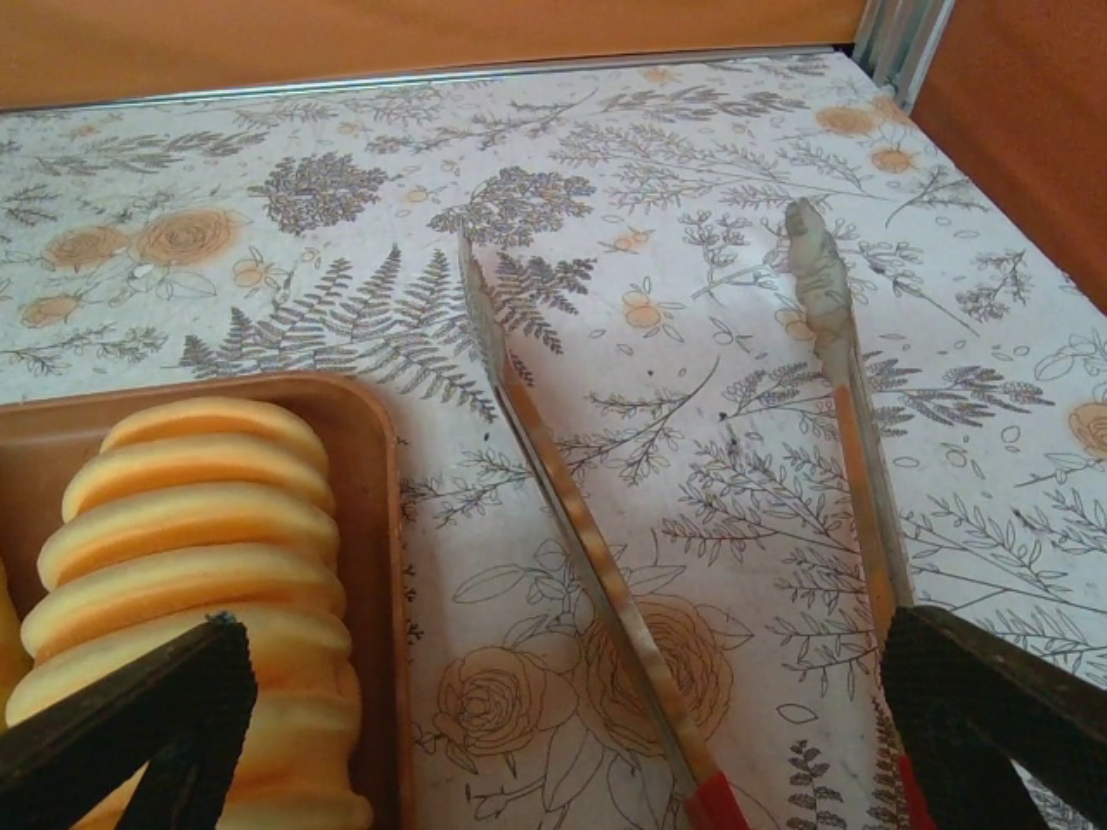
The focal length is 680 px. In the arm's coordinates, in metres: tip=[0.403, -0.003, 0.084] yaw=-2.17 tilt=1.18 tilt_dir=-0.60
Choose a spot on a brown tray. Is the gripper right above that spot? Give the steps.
Brown tray: pixel (47, 436)
Going straight down, the gripper lands at: (565, 778)
Error right in the image ≈ -0.159 m
Error up in the image ≈ 0.093 m
Image right, in the arm's axes = (cos(yaw), sin(yaw)) = (cos(-2.17), sin(-2.17)) = (-0.564, -0.826)
Image up, in the arm's axes = (-sin(yaw), cos(yaw)) = (0.826, -0.564)
Move = error right · image right + error up · image up = -0.159 · (-0.564, -0.826) + 0.093 · (0.826, -0.564) = (0.166, 0.079) m
Goal = tip + move = (0.403, -0.003) + (0.166, 0.079) = (0.569, 0.076) m
Distance to move = √(0.166² + 0.079²) = 0.184 m
Lined up (within 0.02 m)? 0.184 ≥ 0.02, so no
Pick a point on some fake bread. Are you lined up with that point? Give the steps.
Fake bread: pixel (194, 514)
Going straight down, the gripper lands at: (565, 778)
Error right in the image ≈ -0.081 m
Error up in the image ≈ 0.043 m
Image right, in the arm's axes = (cos(yaw), sin(yaw)) = (cos(-2.17), sin(-2.17)) = (-0.564, -0.826)
Image up, in the arm's axes = (-sin(yaw), cos(yaw)) = (0.826, -0.564)
Move = error right · image right + error up · image up = -0.081 · (-0.564, -0.826) + 0.043 · (0.826, -0.564) = (0.081, 0.043) m
Goal = tip + move = (0.403, -0.003) + (0.081, 0.043) = (0.484, 0.040) m
Distance to move = √(0.081² + 0.043²) = 0.092 m
Lined up (within 0.02 m)? 0.092 ≥ 0.02, so no
